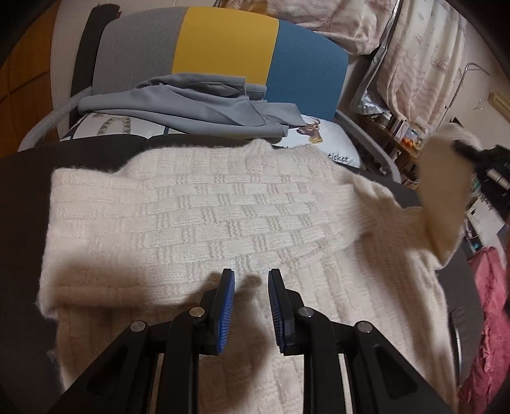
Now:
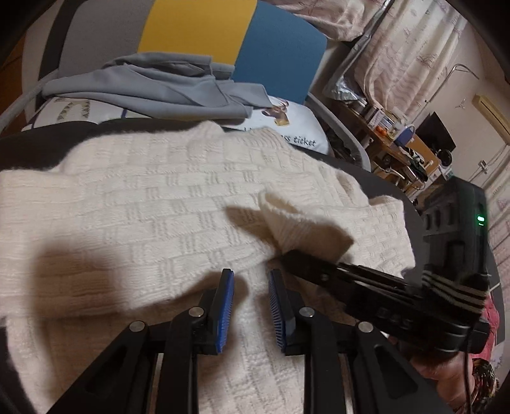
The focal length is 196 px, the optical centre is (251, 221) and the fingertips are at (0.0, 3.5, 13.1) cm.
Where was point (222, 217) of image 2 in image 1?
[285, 221]
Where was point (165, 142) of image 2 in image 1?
[224, 156]
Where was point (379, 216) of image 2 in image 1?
[412, 224]
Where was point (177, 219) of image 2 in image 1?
[248, 221]
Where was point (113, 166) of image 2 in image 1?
[180, 174]
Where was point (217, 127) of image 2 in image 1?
[267, 144]
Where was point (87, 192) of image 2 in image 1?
[159, 195]
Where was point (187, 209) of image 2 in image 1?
[256, 213]
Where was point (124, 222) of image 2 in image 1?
[199, 223]
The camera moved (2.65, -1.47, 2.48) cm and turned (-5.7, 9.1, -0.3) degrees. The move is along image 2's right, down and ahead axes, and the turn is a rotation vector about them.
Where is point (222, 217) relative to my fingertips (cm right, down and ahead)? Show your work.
In image 1: (285, 221)
Lens distortion: small
Without the rotation = (285, 221) rotated by (5.7, -9.1, 0.3) degrees = (254, 202)
Shift in x = 254 − 222 = 32 px
Pixels from centre = 254 − 251 = 3 px
Depth = (focal length × move right − pixels from centre × move ahead) ÷ shift = (196 × 2.65 − 3 × 2.48) ÷ 32 = (519.4 − 7.44) ÷ 32 = 511.96 ÷ 32 = 16.0 cm
Right of the camera = (x − centre x) × depth ÷ focal length = (222 − 251) × 16.0 ÷ 196 = -2.4 cm
Down from the camera = (y − centre y) × depth ÷ focal length = (217 − 221) × 16.0 ÷ 196 = -0.3 cm
Offset = (right, down, depth) − fingertips = (-2.4, -0.3, 16.0) − (0.0, 3.5, 13.1) = (-2.4, -3.8, 2.9) cm
Between the fingers? no
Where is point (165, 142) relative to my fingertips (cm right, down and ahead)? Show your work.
In image 1: (224, 156)
Lens distortion: too large to triangulate
Estimated depth ≈ 18.5 cm
Right of the camera ≈ -9.3 cm
Down from the camera ≈ -8.6 cm
Offset = (right, down, depth) − fingertips = (-9.3, -8.6, 18.5) − (0.0, 3.5, 13.1) = (-9.3, -12.1, 5.4) cm
Between the fingers? no
